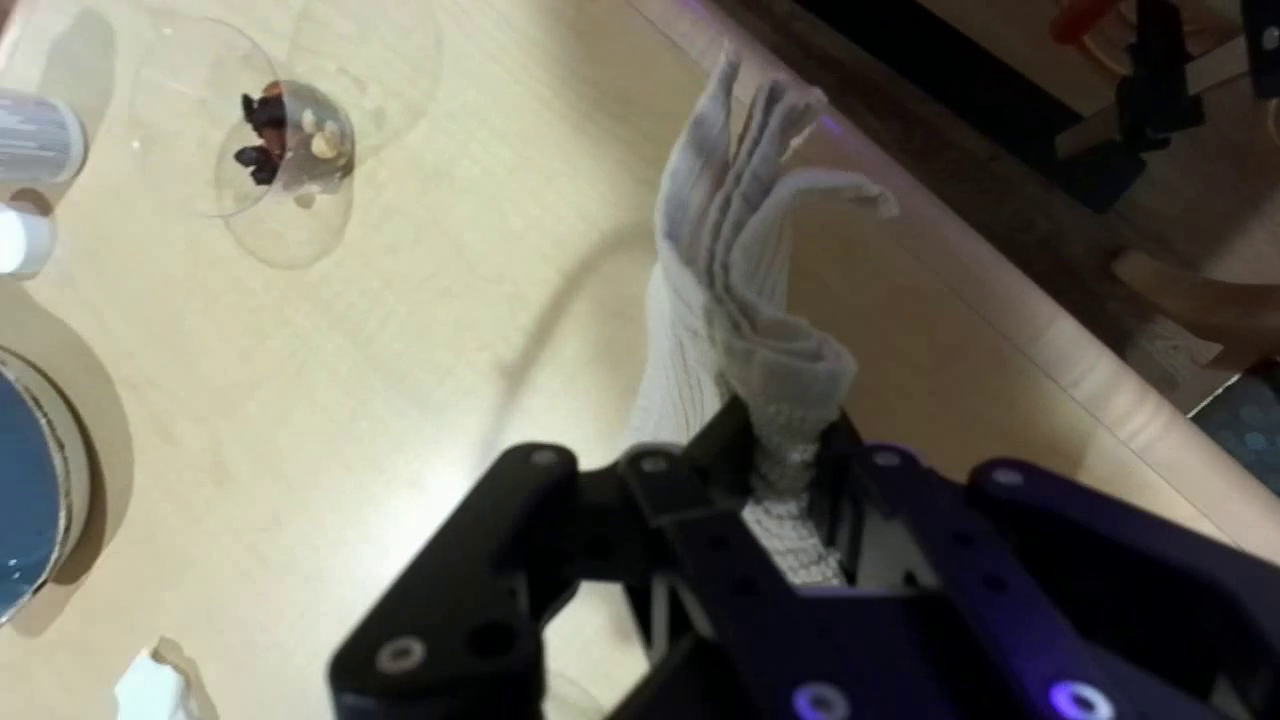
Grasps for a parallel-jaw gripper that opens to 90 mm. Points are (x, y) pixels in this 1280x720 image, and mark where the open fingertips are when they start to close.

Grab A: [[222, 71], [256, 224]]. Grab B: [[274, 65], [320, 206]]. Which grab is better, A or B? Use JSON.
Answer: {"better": "B", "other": "slips"}

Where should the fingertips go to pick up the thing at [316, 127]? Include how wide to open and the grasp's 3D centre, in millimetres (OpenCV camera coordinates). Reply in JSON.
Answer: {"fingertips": [[291, 212], [301, 63]], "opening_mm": 78, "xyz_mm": [-186, -120, 393]}

